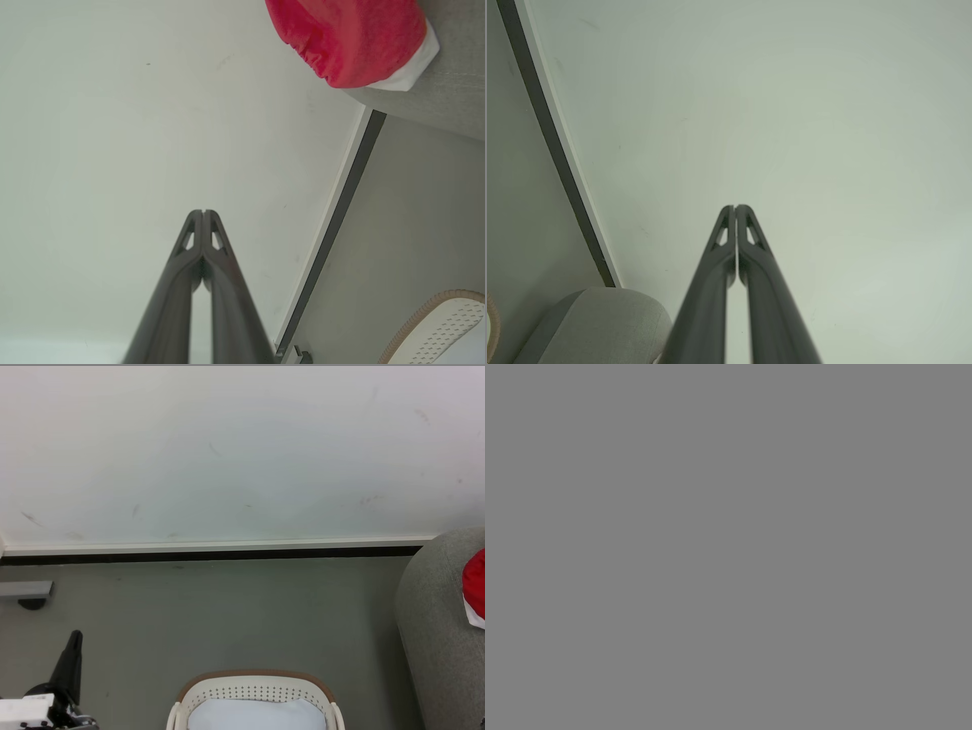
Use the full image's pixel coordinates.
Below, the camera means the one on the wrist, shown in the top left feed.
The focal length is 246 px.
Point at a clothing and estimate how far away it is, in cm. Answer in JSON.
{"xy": [348, 41], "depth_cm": 18.5}
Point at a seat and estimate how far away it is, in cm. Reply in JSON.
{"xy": [475, 90], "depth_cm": 15.6}
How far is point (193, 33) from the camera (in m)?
0.515
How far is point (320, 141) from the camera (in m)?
0.635
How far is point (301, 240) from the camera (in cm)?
77.9
